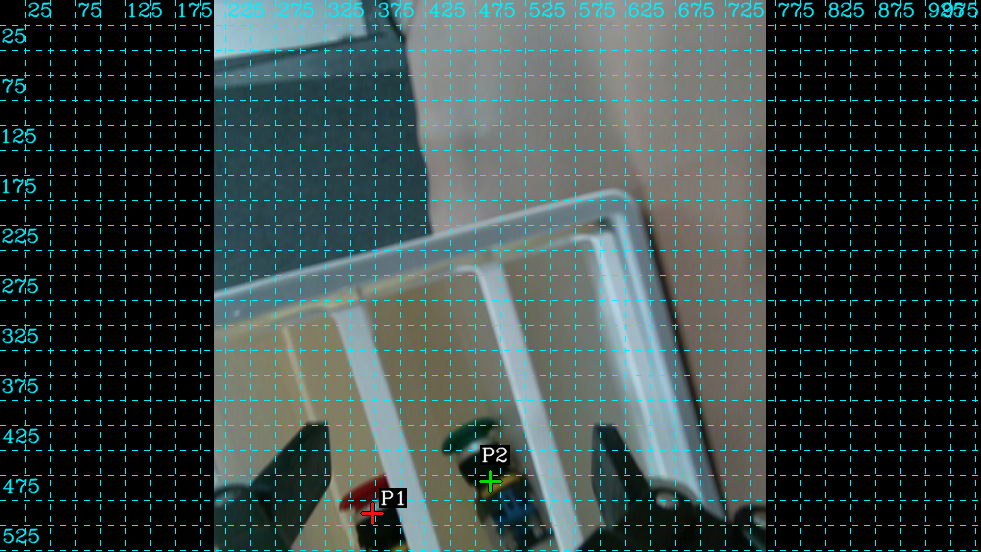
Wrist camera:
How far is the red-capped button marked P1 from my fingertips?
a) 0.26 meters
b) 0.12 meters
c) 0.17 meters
b) 0.12 meters

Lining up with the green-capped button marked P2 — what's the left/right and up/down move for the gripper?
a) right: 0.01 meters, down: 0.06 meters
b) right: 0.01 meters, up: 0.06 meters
a) right: 0.01 meters, down: 0.06 meters

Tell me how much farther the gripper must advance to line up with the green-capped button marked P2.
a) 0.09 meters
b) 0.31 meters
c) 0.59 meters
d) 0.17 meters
a) 0.09 meters

